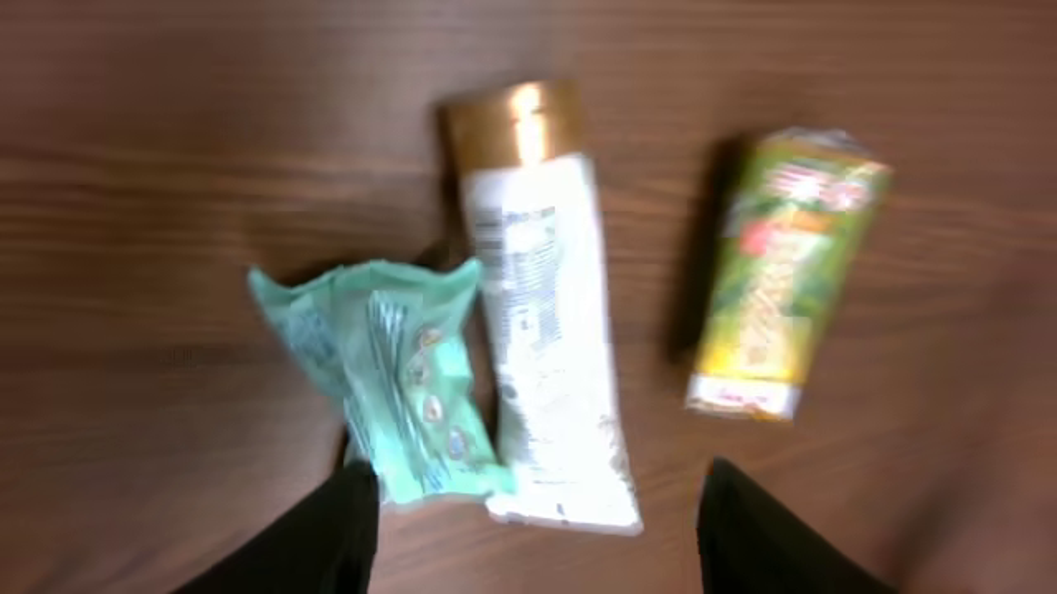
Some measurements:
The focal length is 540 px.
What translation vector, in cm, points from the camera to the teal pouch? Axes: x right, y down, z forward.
(-4.6, 2.6, 17.8)
